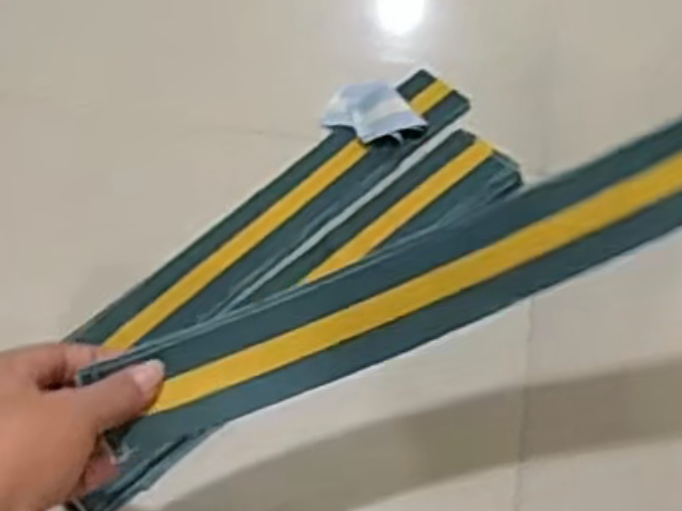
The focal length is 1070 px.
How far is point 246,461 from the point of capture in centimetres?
66.4

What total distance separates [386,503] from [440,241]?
179 millimetres

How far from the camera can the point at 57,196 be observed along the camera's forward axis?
2.737 feet

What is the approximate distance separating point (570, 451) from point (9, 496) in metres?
0.400

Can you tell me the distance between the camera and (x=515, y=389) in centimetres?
71.6

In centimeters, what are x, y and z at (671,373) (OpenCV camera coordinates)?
(21.7, 7.7, 73.0)

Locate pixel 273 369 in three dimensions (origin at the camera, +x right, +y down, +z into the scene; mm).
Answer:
(-37, 62, 576)

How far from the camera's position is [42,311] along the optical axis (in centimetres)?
76.1

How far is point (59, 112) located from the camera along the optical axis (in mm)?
890

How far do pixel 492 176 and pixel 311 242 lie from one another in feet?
0.473

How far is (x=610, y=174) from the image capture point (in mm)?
580

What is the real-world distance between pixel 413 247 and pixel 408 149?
23.1 cm

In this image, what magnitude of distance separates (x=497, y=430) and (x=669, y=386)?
0.398 ft

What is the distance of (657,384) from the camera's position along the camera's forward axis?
72.9 cm

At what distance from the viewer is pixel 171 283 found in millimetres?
734

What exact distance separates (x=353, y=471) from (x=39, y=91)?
0.443 meters

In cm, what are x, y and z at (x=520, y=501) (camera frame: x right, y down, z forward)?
(10.9, 15.1, 67.3)

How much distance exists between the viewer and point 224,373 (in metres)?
0.564
